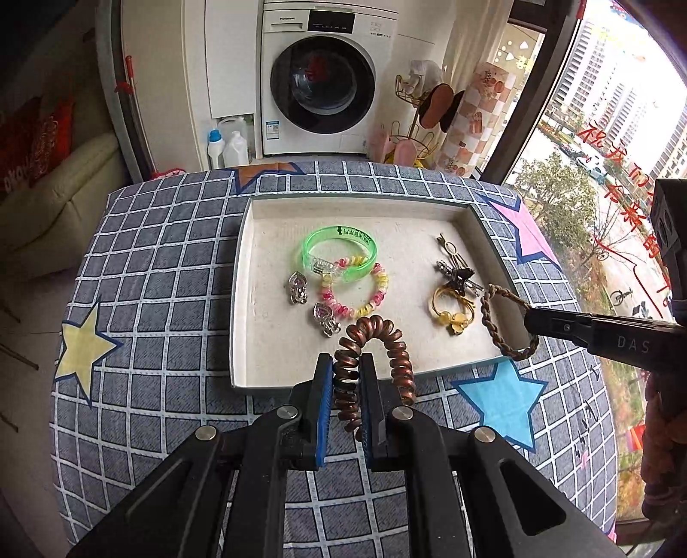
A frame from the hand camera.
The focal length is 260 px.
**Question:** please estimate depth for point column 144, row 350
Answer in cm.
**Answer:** About 20.0 centimeters

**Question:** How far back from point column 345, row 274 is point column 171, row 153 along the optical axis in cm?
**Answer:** About 55.2 centimeters

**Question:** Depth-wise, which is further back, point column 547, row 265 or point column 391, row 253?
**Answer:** Point column 547, row 265

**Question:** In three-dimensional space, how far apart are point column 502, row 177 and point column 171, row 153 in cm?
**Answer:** About 146.8 centimeters

